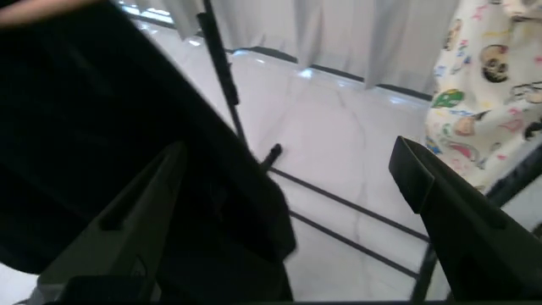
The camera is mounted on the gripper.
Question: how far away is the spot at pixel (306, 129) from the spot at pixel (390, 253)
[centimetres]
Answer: About 67.1 centimetres

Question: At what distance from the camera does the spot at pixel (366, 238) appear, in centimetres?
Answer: About 102.1 centimetres

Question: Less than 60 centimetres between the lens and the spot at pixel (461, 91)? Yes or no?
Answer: Yes

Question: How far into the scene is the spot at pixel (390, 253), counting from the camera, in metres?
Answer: About 0.977 metres

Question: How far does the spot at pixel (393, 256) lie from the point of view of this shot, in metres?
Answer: About 0.971 metres

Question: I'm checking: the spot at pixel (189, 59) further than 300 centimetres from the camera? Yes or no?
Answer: No

